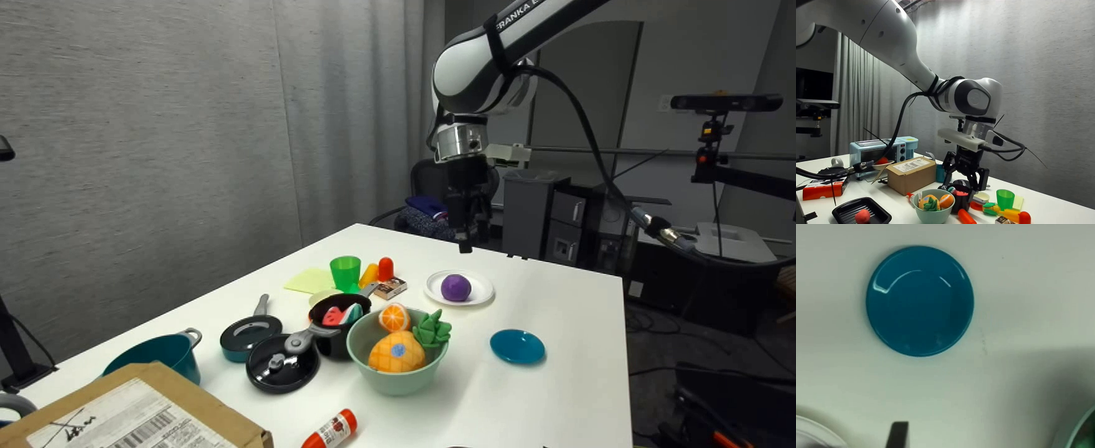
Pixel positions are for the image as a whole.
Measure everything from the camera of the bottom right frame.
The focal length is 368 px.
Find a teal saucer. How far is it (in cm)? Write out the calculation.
Pixel: (920, 302)
Opposite edges: (919, 245), (919, 357)
Apparent size = 357 - 245 = 112 px
Real size ≈ 10.1 cm
Depth = focal length × real size / apparent size = 368 × 10.1 / 112 = 33.2 cm
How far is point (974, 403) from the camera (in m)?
0.36
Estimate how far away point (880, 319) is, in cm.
33.7
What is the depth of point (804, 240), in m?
0.33
